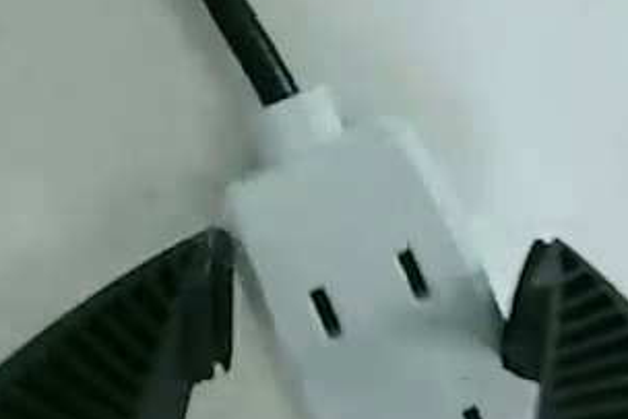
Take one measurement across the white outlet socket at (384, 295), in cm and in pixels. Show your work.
Physical size: about 3.1 cm
Edges: (273, 339), (485, 256)
Apparent size = sqrt((485 - 273)^2 + (339 - 256)^2) = 228 px
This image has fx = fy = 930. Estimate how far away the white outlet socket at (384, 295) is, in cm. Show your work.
Depth = focal length * physical size / apparent size = 930 * 3.1 / 228 = 12.6 cm
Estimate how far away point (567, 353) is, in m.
0.103
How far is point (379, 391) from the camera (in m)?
0.123
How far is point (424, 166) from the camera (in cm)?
12.6
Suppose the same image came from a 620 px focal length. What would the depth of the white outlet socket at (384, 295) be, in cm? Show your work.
Depth = focal length * physical size / apparent size = 620 * 3.1 / 228 = 8.4 cm
